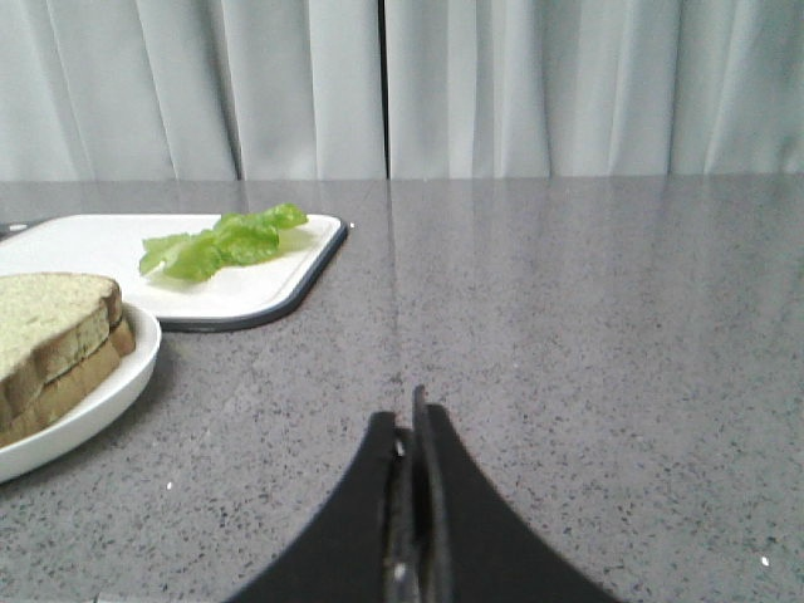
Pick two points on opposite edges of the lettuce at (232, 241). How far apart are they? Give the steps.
Physical span ≈ 14.1 cm
Edge pixels: (139, 271), (307, 218)
Span in pixels = √((307 - 139)² + (271 - 218)²) = 176 px
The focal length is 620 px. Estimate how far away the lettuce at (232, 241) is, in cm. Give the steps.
Depth = focal length · physical span / span in pixels = 620 · 14.1 / 176 = 49.7 cm
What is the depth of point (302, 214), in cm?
52.8
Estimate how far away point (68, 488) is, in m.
0.26
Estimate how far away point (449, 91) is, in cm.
71.7
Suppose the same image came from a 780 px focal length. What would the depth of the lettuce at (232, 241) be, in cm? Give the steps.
Depth = focal length · physical span / span in pixels = 780 · 14.1 / 176 = 62.5 cm
